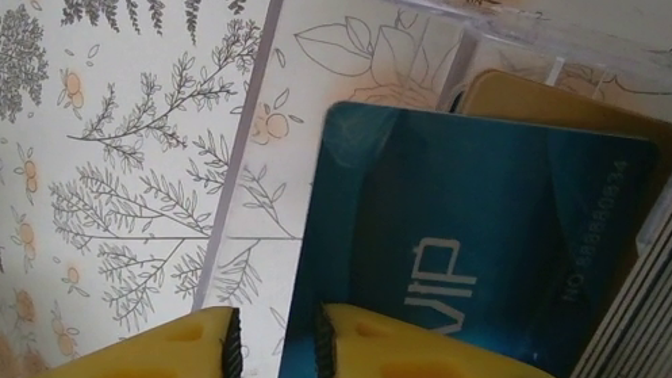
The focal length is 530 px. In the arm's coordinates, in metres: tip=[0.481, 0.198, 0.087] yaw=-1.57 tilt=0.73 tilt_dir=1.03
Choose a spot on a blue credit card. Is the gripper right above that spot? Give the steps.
Blue credit card: at (472, 224)
Where the gripper would land: (278, 328)
Error right in the picture: about 0.028 m
Error up in the picture: about 0.019 m
Picture right, in the arm's axes = (cos(yaw), sin(yaw)) = (cos(-1.57), sin(-1.57)) = (0.001, -1.000)
Picture up, in the arm's axes = (-sin(yaw), cos(yaw)) = (1.000, 0.001)
Move = error right * picture right + error up * picture up = 0.028 * (0.001, -1.000) + 0.019 * (1.000, 0.001) = (0.019, -0.028) m
Target = tip + move = (0.481, 0.198) + (0.019, -0.028) = (0.500, 0.170) m
Length of the move = sqrt(0.019^2 + (-0.028)^2) = 0.034 m
Lined up (within 0.02 m)? 0.034 >= 0.02, so no
